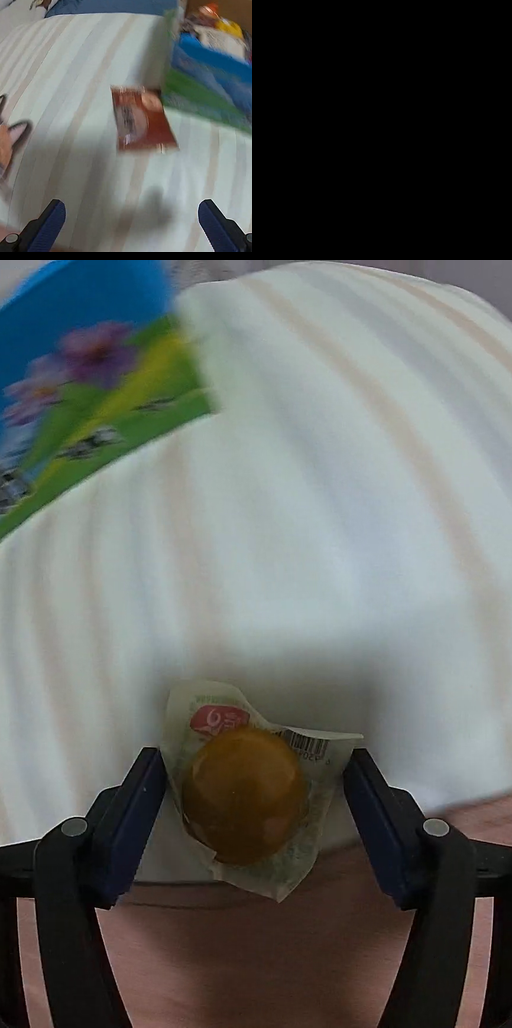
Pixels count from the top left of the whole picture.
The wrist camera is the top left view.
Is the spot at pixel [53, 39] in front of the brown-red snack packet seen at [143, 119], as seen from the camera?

No

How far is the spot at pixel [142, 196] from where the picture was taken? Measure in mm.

175 mm

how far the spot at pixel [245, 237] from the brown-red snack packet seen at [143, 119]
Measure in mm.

161 mm

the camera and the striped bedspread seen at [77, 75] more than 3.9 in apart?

Yes

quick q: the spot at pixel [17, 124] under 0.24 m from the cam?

Yes

